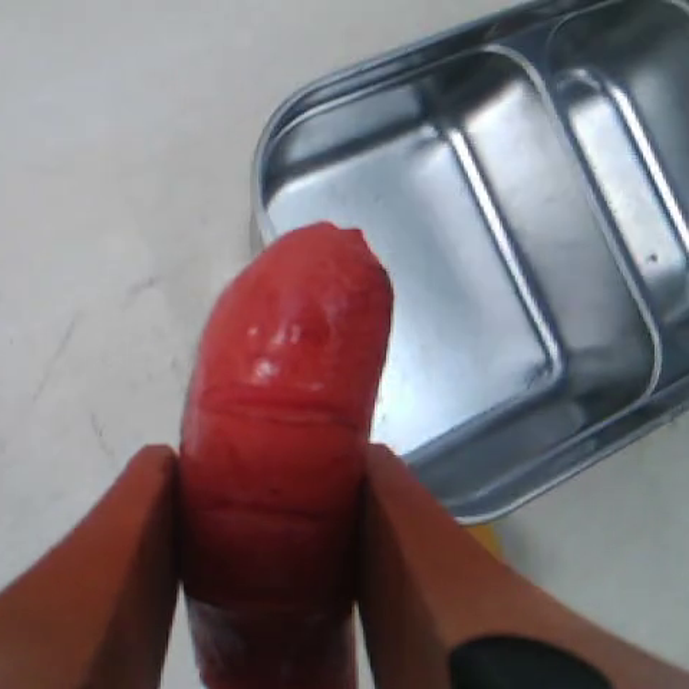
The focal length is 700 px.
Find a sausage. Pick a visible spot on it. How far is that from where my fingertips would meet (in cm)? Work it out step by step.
Where the fingertips would meet: at (266, 501), depth ≈ 12.0 cm
Sausage: at (292, 352), depth ≈ 9.7 cm
Forward = object depth - fingertip depth = 9.7 - 12.0 = -2.3 cm
Right of the fingertips ≈ 0.3 cm
Down from the fingertips ≈ -2.6 cm
Distance = √(forward² + right² + down²) = √((-2.3)² + 0.3² + (-2.6)²) = 3.5 cm
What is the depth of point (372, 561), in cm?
9.6
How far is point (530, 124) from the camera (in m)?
0.279
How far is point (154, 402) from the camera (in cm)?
26.4
